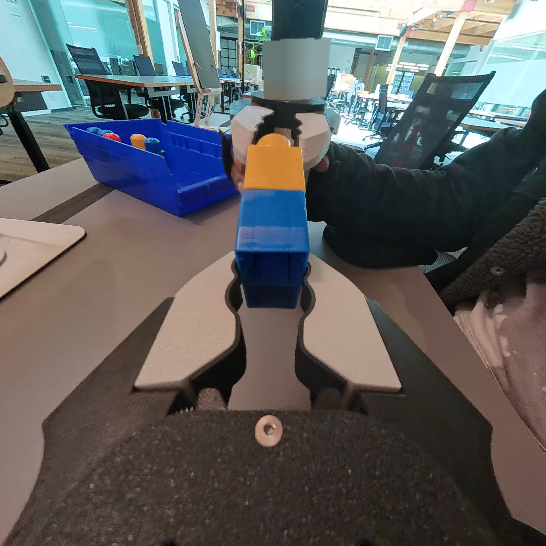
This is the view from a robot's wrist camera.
<question>How much distance separates the camera from point 276,330, in m?</question>
<answer>~0.241 metres.</answer>
<question>Find the depth of point 142,362. Measure in m.</question>
<answer>~0.067 metres.</answer>
<question>Point 455,12 vs point 401,324: is the first one farther from the camera?</question>
<answer>Yes.</answer>
<question>Need depth of point 477,271 from the camera. Measure in m.</question>
<answer>~0.276 metres.</answer>
<question>is point 143,89 further away than 6.1 metres from cam</question>
<answer>No.</answer>
